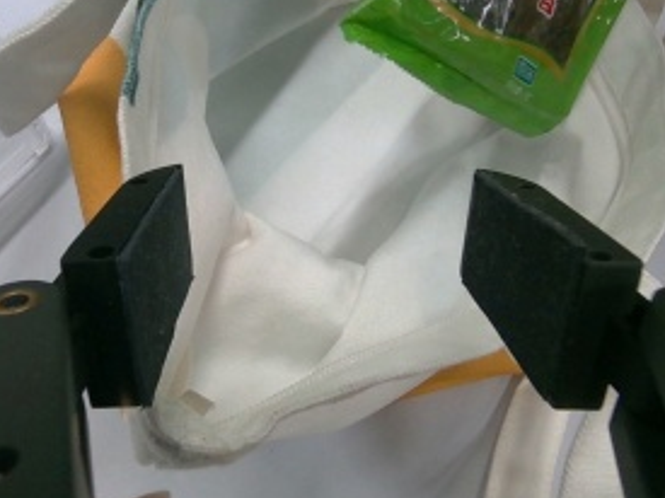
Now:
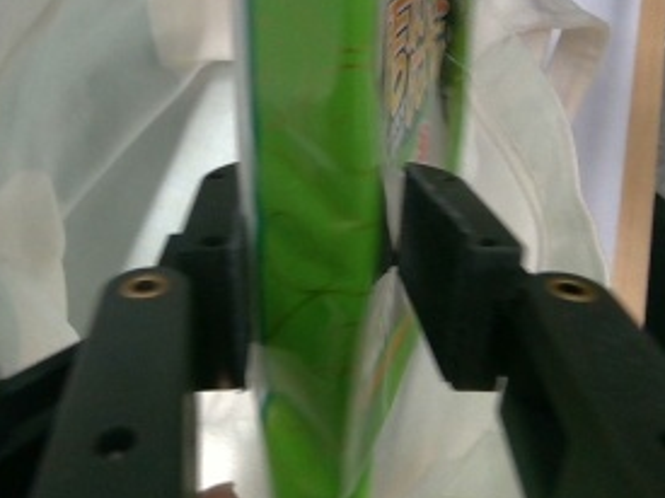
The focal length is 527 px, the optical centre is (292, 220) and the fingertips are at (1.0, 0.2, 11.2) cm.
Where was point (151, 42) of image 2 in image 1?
out of view
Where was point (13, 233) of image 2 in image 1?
[183, 51]
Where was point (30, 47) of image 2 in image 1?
out of view
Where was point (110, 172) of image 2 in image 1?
[245, 64]
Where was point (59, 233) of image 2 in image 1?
[205, 80]
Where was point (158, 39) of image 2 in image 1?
out of view
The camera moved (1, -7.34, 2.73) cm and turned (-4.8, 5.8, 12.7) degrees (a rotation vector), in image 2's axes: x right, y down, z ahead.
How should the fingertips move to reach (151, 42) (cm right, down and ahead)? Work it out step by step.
Same point in image 1: out of view, so can't triangulate
Depth by eye ≈ 24.5 cm
Right of the camera = (x − centre x) × depth / focal length = (151 − 292) × 24.5 / 527 = -6.6 cm
Down from the camera = (y − centre y) × depth / focal length = (42 − 220) × 24.5 / 527 = -8.3 cm
Offset = (right, down, depth) − fingertips = (-6.6, -8.3, 24.5) − (1.0, 0.2, 11.2) = (-7.6, -8.5, 13.3) cm
If I closed now, would that point be between the fingertips? no
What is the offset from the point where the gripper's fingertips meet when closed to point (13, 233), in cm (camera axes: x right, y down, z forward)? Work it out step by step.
Same point in image 1: (183, 51)
Lens distortion: small
With the camera's turn undone = (183, 51) rotated by (4.8, -5.8, -12.7) degrees = (80, 31)
Parallax in y = 31 − 233 = -202 px
Pixels from centre = 31 − 220 = -189 px
Depth = (focal length × move down − pixels from centre × move ahead) / parallax = (527 × (-7.34) − (-189) × 2.73) / (-202) = (-3868.18 − (-515.97)) / (-202) = -3352.21 / (-202) = 16.6 cm
Right of the camera = (x − centre x) × depth / focal length = (13 − 292) × 16.6 / 527 = -8.8 cm
Down from the camera = (y − centre y) × depth / focal length = (233 − 220) × 16.6 / 527 = 0.4 cm
Offset = (right, down, depth) − fingertips = (-8.8, 0.4, 16.6) − (1.0, 0.2, 11.2) = (-9.8, 0.2, 5.4) cm
If I closed now, would that point be between the fingertips? no
